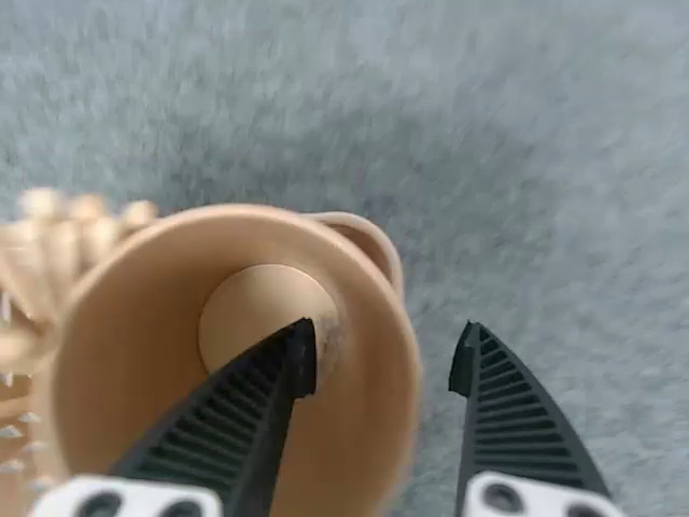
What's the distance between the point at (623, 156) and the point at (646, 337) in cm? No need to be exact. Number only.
12
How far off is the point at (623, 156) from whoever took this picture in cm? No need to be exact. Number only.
31
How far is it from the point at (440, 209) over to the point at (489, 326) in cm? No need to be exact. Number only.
8
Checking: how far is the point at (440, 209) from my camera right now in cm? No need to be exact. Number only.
29
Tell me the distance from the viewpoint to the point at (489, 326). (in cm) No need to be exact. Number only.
29
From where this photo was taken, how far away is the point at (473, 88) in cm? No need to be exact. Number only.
30
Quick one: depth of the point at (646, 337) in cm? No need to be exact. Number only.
31
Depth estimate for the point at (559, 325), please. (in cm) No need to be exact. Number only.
30
